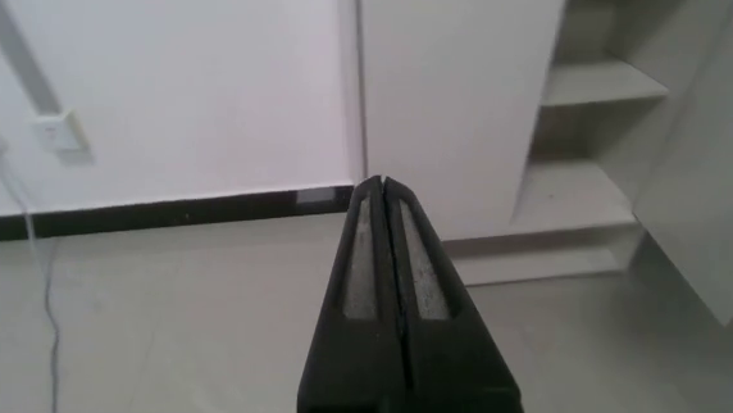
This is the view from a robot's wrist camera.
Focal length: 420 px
From the camera, how far is pixel column 563, row 23? Give it in m. Answer: approx. 0.716 metres
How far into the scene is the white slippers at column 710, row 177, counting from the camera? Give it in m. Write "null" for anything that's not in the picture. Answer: null
